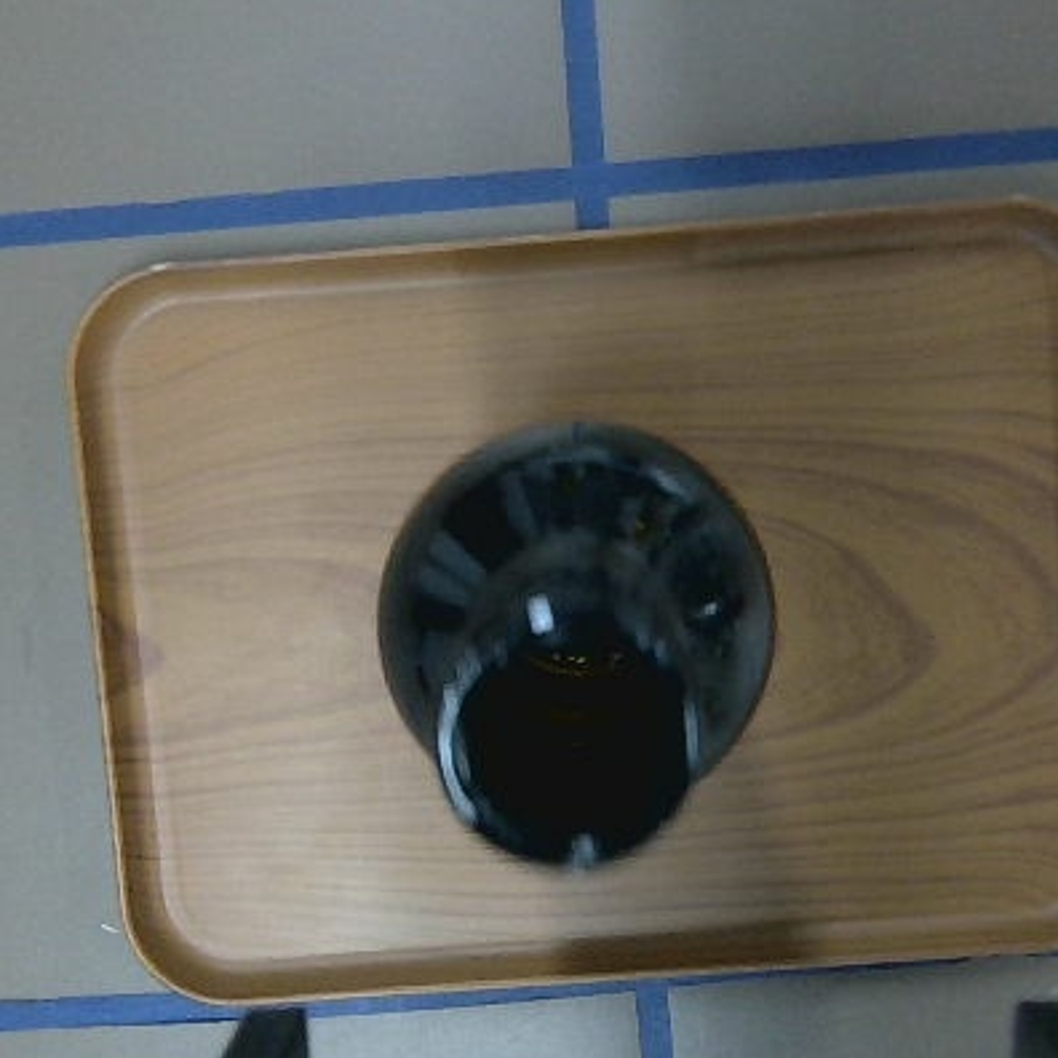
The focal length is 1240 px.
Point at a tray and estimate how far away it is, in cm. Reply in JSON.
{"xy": [899, 380], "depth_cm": 37.0}
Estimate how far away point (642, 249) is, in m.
0.368
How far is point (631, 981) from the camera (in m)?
0.386
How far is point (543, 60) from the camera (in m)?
0.366
